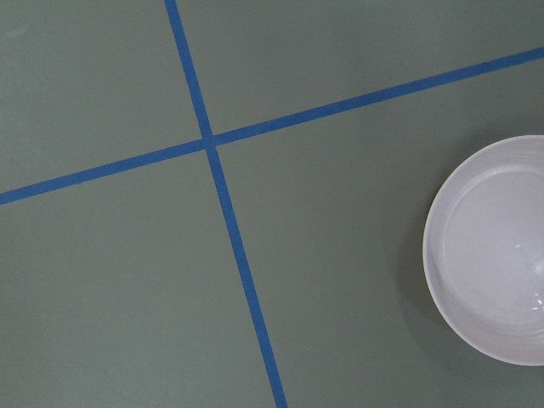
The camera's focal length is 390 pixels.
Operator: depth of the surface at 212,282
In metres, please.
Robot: About 0.368 m.
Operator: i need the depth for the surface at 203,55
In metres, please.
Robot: Depth: 0.368 m.
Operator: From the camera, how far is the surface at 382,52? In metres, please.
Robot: That's 0.370 m.
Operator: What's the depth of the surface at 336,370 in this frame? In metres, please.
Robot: Depth: 0.369 m.
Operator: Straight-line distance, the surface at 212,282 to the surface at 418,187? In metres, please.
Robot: roughly 0.213 m
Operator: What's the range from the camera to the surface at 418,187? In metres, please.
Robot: The camera is 0.371 m from the surface at 418,187.
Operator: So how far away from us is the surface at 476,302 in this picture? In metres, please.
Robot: 0.365 m.
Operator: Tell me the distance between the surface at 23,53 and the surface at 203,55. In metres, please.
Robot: 0.168 m
